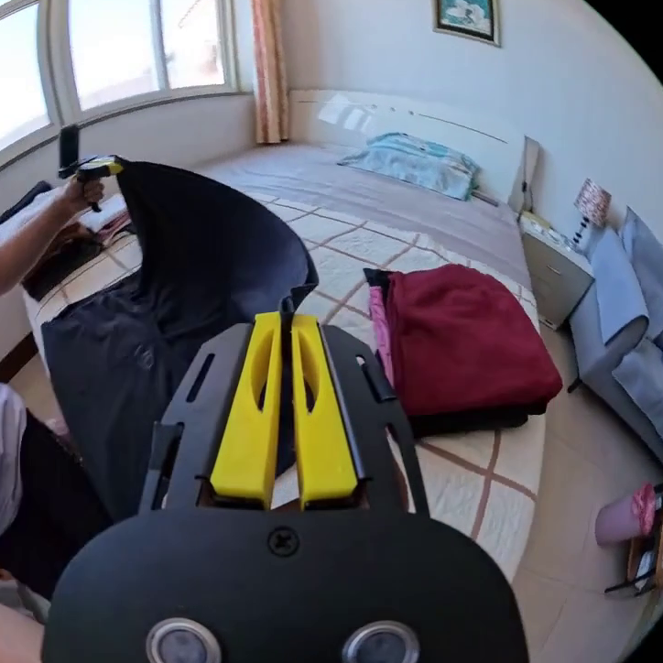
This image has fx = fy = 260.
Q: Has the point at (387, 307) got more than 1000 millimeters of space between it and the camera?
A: No.
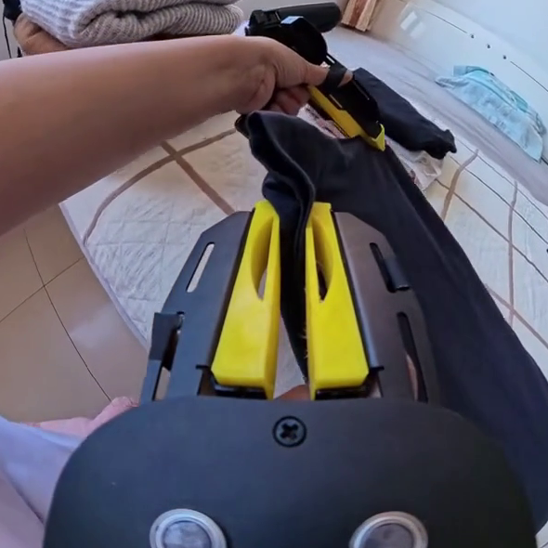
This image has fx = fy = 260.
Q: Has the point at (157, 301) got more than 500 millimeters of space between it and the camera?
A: No.
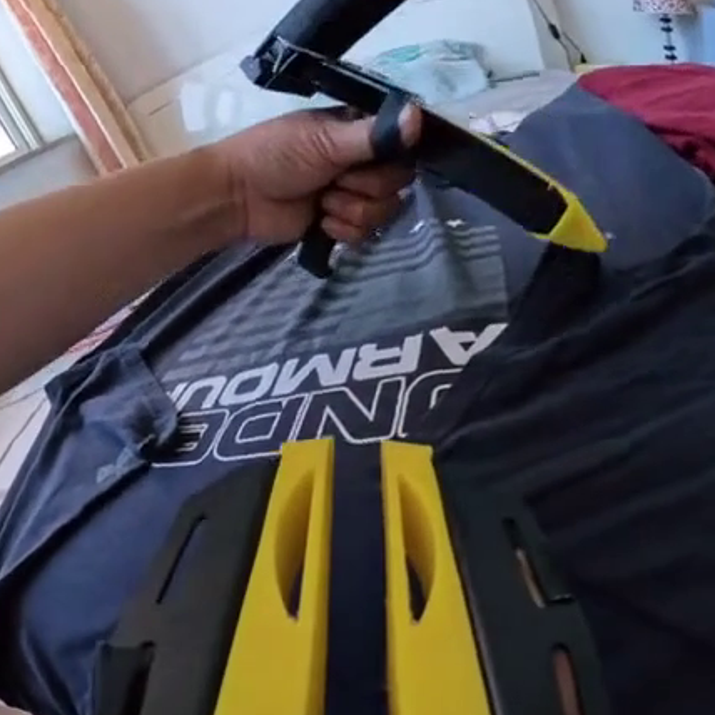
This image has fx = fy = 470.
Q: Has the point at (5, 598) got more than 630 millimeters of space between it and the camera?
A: No.
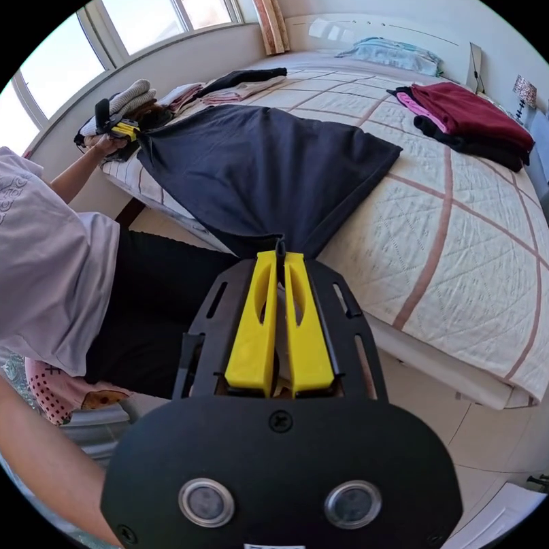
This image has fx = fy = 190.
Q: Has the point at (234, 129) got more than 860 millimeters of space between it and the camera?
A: No.
